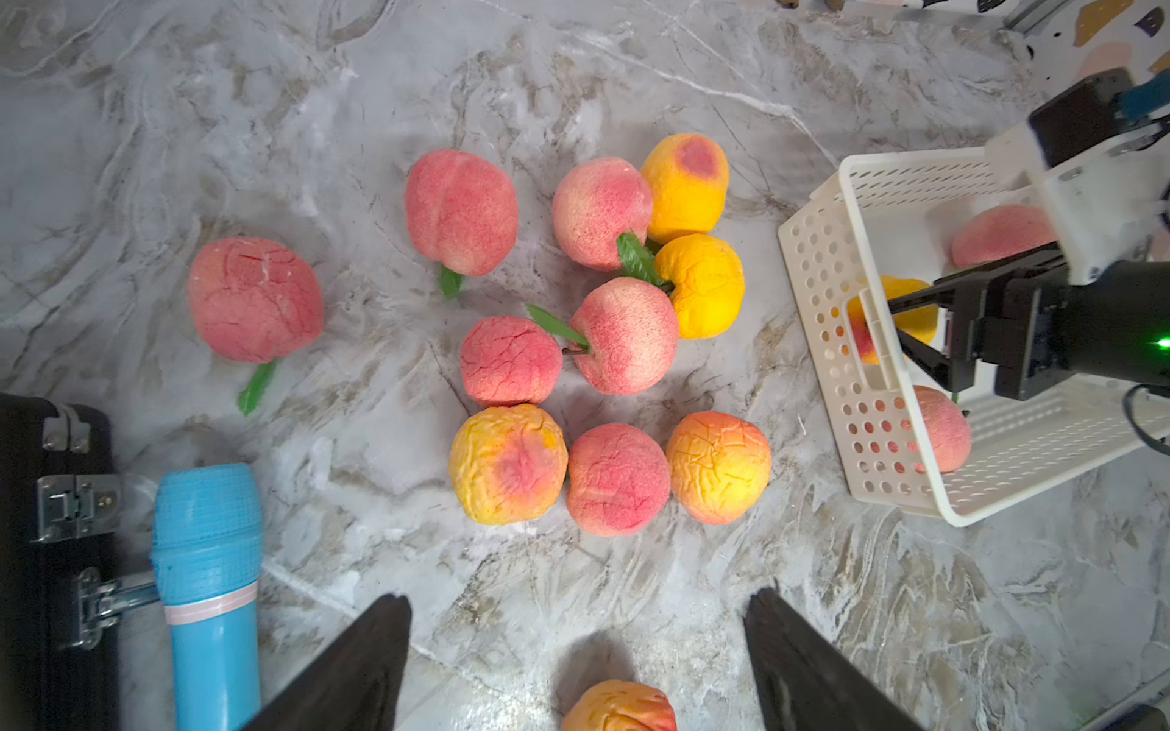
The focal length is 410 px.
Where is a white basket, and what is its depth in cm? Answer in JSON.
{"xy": [879, 222], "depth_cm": 40.9}
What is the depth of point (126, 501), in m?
0.23
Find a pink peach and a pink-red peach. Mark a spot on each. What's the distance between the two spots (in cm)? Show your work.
Pink peach: pixel (619, 470), depth ≈ 23.8 cm
Pink-red peach: pixel (509, 354), depth ≈ 24.0 cm
Gap across the image ≈ 9.0 cm
Depth gap = 24.0 − 23.8 = 0.2 cm
Straight-line distance = √(gap across the image² + depth gap²) = √(9.0² + 0.2²) = 9.0 cm
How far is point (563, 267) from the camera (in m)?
0.32
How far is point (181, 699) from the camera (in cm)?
20.0
